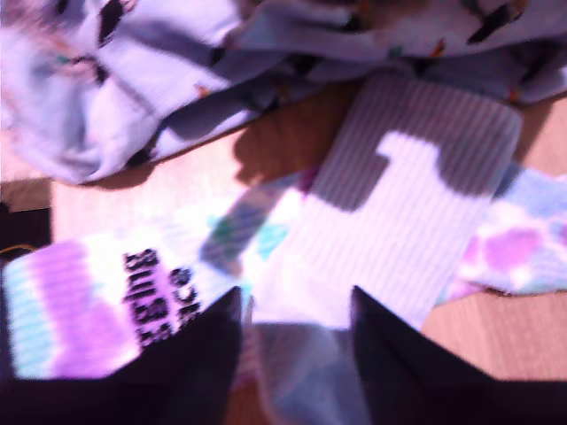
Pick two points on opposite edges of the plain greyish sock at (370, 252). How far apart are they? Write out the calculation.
True size: about 6.6 cm
Edges: (301, 215), (440, 290)
Size in the image = sqrt((440 - 301)^2 + (290 - 215)^2) = 158 px
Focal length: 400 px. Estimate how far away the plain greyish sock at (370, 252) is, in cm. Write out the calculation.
Depth = focal length * true size / size in the image = 400 * 6.6 / 158 = 16.7 cm
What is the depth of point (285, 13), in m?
0.14
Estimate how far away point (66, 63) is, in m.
0.15
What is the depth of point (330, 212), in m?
0.18
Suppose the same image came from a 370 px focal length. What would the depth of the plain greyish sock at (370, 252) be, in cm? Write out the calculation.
Depth = focal length * true size / size in the image = 370 * 6.6 / 158 = 15.5 cm
